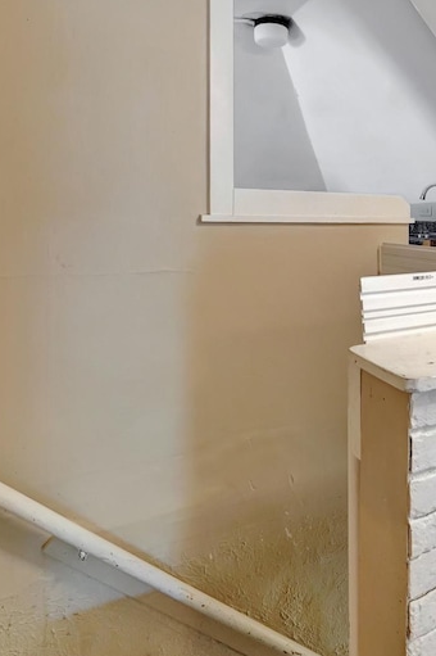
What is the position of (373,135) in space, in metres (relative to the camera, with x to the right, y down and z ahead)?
(0.84, -1.04, 2.43)

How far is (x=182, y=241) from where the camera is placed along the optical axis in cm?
155

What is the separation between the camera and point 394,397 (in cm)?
66

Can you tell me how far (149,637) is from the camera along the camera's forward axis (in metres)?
1.77

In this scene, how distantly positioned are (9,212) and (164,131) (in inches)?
19.3

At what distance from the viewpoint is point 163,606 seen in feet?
5.78

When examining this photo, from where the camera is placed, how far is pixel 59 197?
57.0 inches

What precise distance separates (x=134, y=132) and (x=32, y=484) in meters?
1.05

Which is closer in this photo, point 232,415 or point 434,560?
point 434,560

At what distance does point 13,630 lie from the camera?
1686mm

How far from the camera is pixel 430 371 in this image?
625mm

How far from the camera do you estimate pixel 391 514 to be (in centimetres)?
70

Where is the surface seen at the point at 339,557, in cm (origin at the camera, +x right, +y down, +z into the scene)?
(47, 83, 195)

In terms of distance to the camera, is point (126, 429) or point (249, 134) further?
point (249, 134)

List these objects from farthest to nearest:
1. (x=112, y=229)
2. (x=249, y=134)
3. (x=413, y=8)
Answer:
1. (x=249, y=134)
2. (x=413, y=8)
3. (x=112, y=229)

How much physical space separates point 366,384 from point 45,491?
46.3 inches

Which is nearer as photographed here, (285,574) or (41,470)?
(41,470)

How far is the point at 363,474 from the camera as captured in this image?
0.77 m

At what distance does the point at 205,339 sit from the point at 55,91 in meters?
0.85

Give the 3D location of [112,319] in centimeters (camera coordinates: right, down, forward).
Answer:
(-30, -4, 155)

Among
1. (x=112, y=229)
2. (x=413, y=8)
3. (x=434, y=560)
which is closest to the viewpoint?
(x=434, y=560)

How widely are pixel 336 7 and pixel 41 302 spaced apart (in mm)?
1778

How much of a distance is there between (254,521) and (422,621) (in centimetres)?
116
